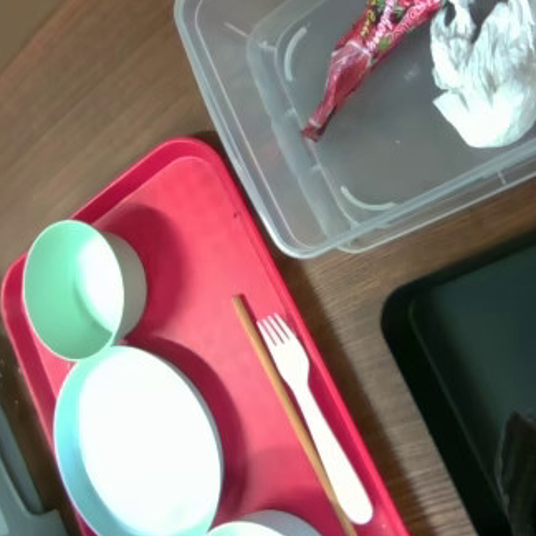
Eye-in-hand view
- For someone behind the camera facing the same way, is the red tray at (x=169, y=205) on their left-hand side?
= yes
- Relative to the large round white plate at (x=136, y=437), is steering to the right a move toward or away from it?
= away from
